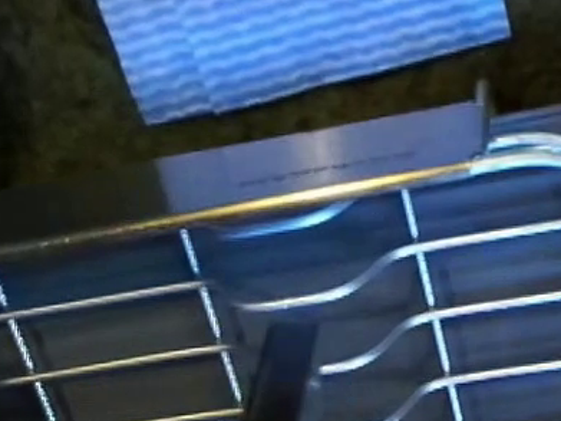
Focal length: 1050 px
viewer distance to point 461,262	16.4 in
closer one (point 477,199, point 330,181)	point 330,181
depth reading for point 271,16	16.9 in
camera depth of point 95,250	17.5 in
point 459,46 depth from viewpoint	16.6 in
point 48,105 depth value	18.5 in
